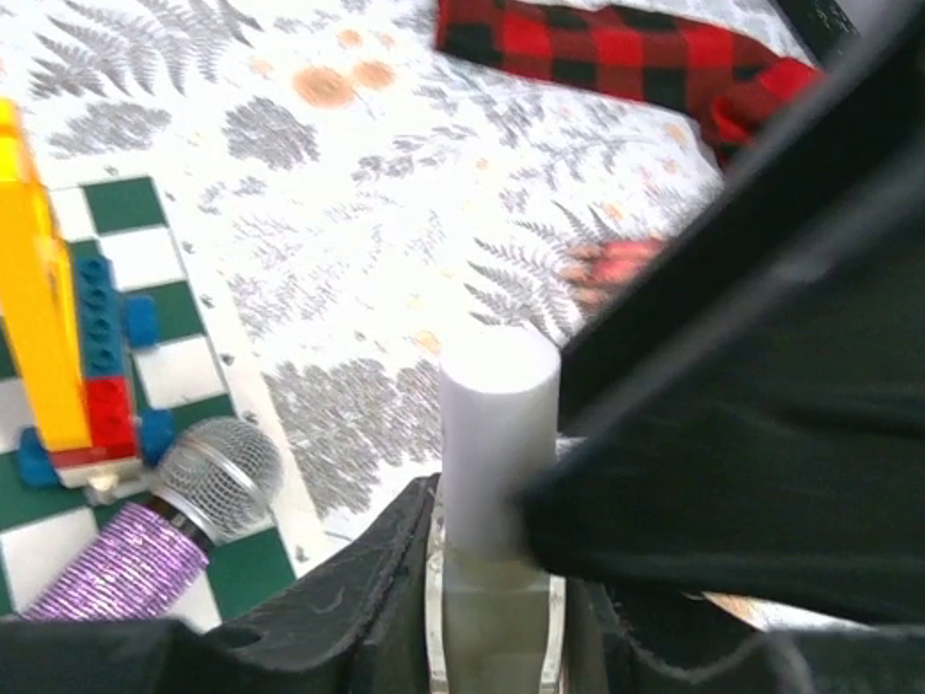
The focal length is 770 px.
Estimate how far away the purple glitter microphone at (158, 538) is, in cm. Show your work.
True size ≈ 4.1 cm
Endpoints: (123, 508), (199, 574)
Apparent size = √((199 - 123)² + (574 - 508)²) = 101 px
Depth = focal length × true size / apparent size = 770 × 4.1 / 101 = 31.3 cm
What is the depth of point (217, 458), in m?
0.320
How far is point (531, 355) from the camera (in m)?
0.097
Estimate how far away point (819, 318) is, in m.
0.066
